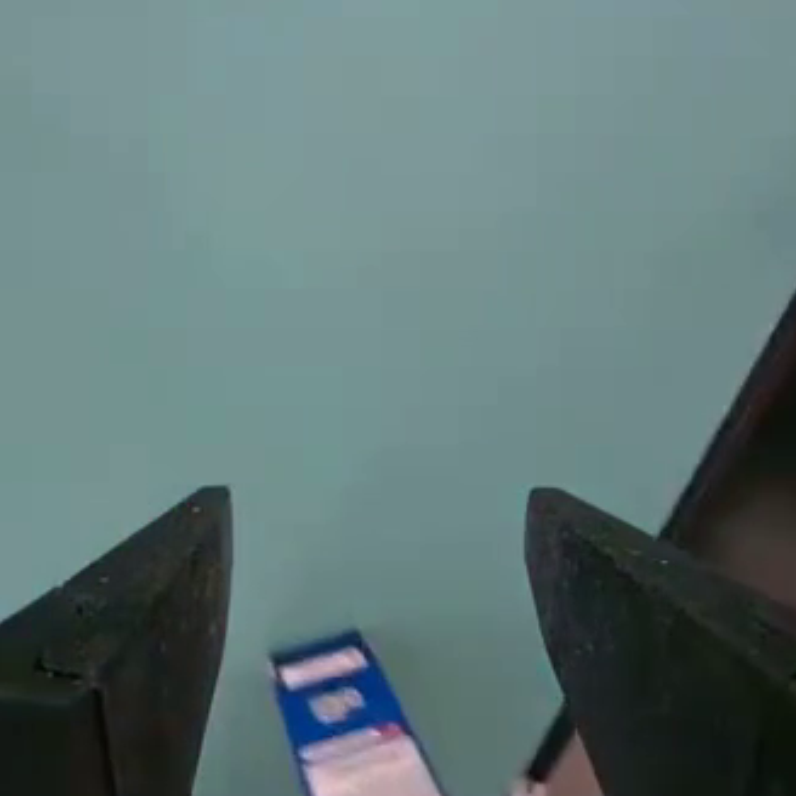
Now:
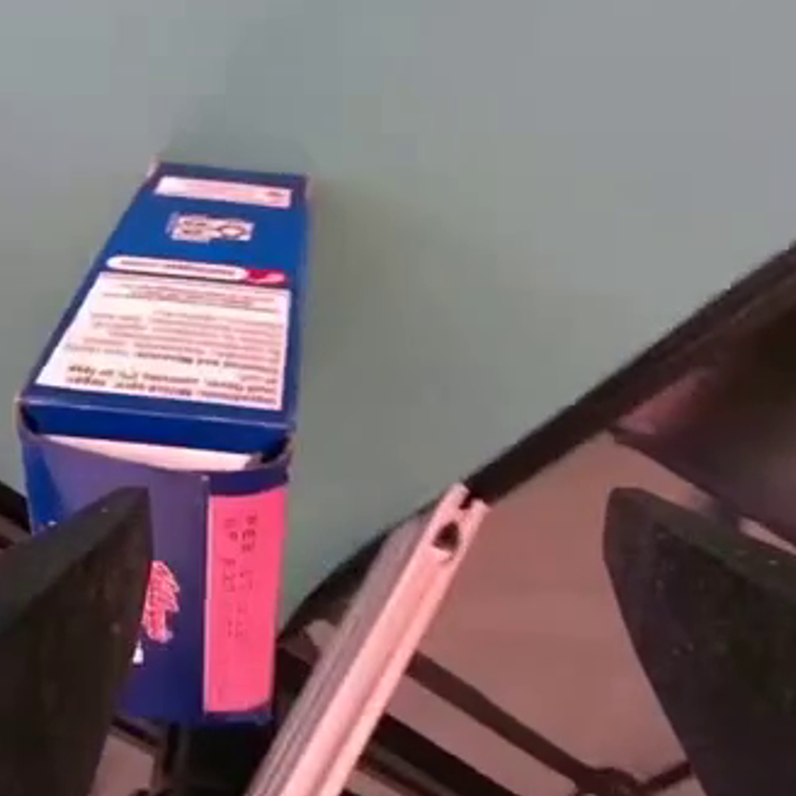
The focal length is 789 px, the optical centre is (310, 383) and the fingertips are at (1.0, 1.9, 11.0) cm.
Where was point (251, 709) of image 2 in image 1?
out of view
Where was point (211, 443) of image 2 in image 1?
out of view
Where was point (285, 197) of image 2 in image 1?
[358, 655]
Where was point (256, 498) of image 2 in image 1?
out of view
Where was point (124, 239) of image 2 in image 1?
[298, 733]
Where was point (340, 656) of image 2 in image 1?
out of view
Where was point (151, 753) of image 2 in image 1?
out of view
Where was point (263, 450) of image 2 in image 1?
out of view
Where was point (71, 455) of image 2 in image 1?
out of view
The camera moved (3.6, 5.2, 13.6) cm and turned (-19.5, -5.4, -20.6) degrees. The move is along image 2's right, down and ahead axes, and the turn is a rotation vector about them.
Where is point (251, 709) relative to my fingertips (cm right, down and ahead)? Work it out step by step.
Same point in image 1: out of view, so can't triangulate
Estimated depth ≈ 14.5 cm
Right of the camera = (x − centre x) × depth ÷ focal length = (251 − 310) × 14.5 ÷ 789 = -1.1 cm
Down from the camera = (y − centre y) × depth ÷ focal length = (709 − 383) × 14.5 ÷ 789 = 6.0 cm
From the fingertips = (right, down, depth) − fingertips = (-1.1, 6.0, 14.5) − (1.0, 1.9, 11.0) = (-2.1, 4.1, 3.5) cm
Would closing now pinch that exact spot? no
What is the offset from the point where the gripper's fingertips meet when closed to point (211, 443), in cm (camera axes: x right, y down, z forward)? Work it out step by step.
Same point in image 1: out of view, so can't triangulate
Estimated depth ≈ 11.4 cm
Right of the camera = (x − centre x) × depth ÷ focal length = (211 − 310) × 11.4 ÷ 789 = -1.4 cm
Down from the camera = (y − centre y) × depth ÷ focal length = (443 − 383) × 11.4 ÷ 789 = 0.9 cm
From the fingertips = (right, down, depth) − fingertips = (-1.4, 0.9, 11.4) − (1.0, 1.9, 11.0) = (-2.4, -1.0, 0.4) cm
Would closing now pinch that exact spot? maybe
